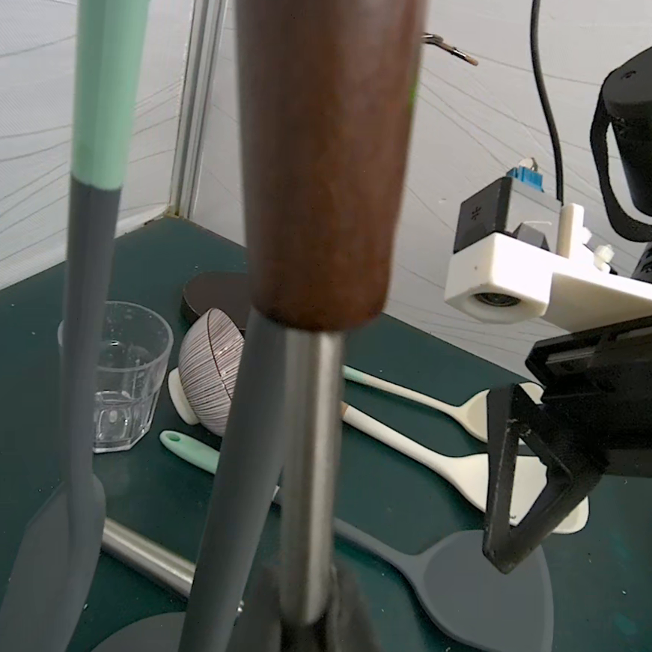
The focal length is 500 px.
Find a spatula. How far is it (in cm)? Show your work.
Pixel: (486, 608)
Edge pixels: (433, 620), (458, 531)
Apparent size = √((458 - 433)² + (620 - 531)²) = 92 px
Actual size ≈ 6.9 cm
Depth = focal length × actual size / apparent size = 500 × 6.9 / 92 = 37.5 cm
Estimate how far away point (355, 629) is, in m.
0.075
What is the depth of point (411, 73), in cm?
5.6
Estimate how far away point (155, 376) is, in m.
0.383
